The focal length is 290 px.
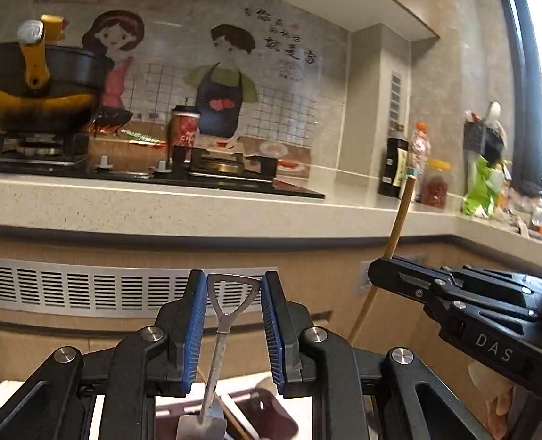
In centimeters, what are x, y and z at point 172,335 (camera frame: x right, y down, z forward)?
(-2.9, 3.6, 8.0)

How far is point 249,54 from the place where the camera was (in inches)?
35.10

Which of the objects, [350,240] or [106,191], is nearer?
[106,191]

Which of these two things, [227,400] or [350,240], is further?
[350,240]

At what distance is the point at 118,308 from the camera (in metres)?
0.348

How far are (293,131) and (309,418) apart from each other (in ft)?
3.044

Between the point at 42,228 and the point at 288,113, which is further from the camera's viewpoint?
the point at 288,113

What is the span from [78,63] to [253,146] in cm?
67.9

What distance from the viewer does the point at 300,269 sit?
48.1cm

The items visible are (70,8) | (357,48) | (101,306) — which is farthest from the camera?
(357,48)

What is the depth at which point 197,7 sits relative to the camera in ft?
2.488

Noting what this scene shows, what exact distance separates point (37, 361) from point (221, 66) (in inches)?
37.38

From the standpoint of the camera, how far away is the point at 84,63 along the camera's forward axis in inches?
15.12

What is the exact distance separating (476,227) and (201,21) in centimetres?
103.6

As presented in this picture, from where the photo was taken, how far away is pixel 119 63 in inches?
27.66

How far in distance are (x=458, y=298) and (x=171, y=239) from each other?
0.329m

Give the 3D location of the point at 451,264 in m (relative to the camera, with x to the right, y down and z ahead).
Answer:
(0.526, 0.134, 0.715)

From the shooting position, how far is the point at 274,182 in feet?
2.140

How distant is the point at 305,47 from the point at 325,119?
0.994 ft

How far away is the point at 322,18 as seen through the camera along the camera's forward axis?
981 mm

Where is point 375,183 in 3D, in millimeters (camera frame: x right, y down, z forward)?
(402, -131, 1050)

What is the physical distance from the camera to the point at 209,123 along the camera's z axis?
0.895 m

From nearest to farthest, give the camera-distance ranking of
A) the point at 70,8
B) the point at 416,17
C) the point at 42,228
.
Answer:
the point at 42,228 < the point at 70,8 < the point at 416,17
